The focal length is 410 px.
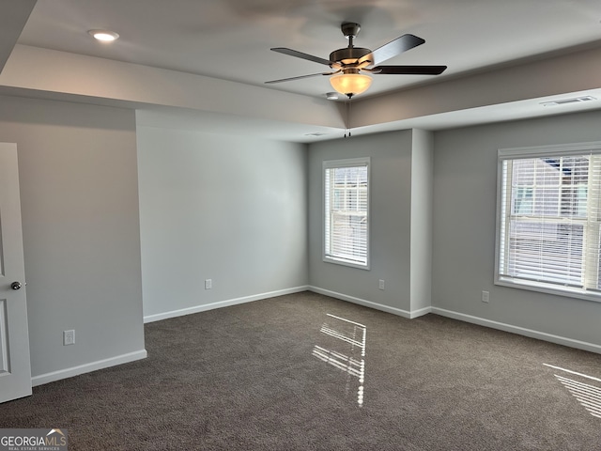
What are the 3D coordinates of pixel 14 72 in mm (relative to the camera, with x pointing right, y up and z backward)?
(-2065, 1102, -2936)

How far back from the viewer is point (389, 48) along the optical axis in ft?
7.31

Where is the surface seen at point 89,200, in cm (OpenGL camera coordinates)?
(-185, 22, -356)

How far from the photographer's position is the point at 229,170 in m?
5.61

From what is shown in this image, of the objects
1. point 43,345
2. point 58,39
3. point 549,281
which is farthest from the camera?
point 549,281

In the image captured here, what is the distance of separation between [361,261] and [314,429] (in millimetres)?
3265

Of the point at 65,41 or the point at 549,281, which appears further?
the point at 549,281

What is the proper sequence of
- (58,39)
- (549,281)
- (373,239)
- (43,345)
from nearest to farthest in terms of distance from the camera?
(58,39) < (43,345) < (549,281) < (373,239)

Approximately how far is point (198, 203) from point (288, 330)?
6.67 ft

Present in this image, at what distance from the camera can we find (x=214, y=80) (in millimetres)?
3869

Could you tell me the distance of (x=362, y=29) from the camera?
2.74 metres

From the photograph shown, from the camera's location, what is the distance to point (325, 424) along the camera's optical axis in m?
2.79

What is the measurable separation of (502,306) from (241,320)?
3078 mm

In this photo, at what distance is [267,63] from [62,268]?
2.45 meters

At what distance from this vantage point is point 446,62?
3.41m

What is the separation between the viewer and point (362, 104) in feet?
15.8

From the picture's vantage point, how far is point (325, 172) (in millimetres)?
6215

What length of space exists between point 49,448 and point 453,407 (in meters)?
2.76

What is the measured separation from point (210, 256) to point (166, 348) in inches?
62.7

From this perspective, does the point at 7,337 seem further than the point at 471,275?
No

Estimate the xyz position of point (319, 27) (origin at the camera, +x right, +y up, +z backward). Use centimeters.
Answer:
(13, 131, -269)

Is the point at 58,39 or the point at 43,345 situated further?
the point at 43,345

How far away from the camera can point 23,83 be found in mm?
2977
